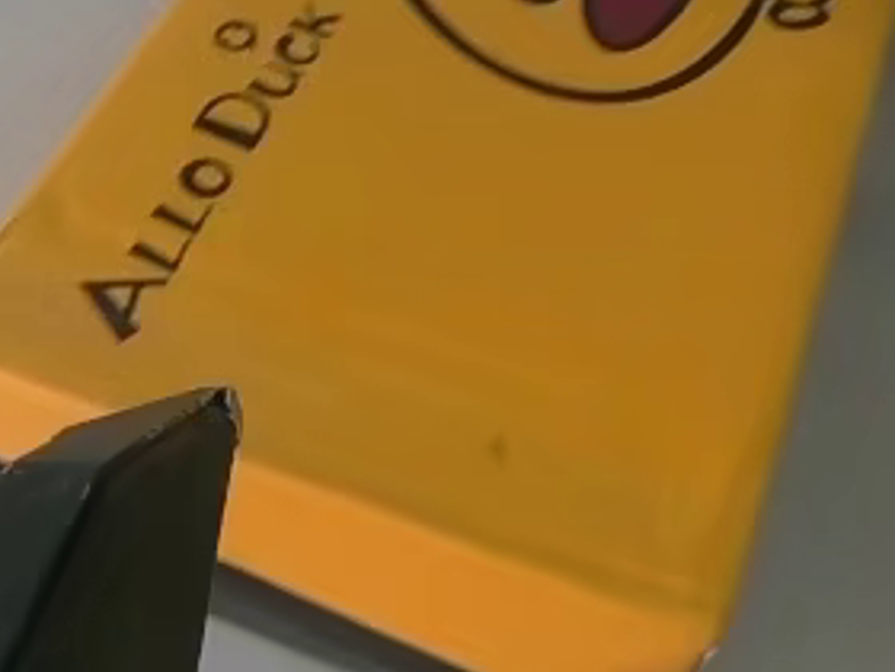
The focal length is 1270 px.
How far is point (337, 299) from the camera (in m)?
0.199
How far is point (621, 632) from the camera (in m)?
0.185
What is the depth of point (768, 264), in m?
0.214
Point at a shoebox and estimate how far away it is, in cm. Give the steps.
Location: (452, 145)
Edge pixels: (98, 100), (811, 327)
Span in pixels = √((811 − 98)² + (327 − 100)²) = 748 px
Actual span ≈ 12.6 cm
Distance = focal length × actual span / span in pixels = 1270 × 12.6 / 748 = 21.4 cm
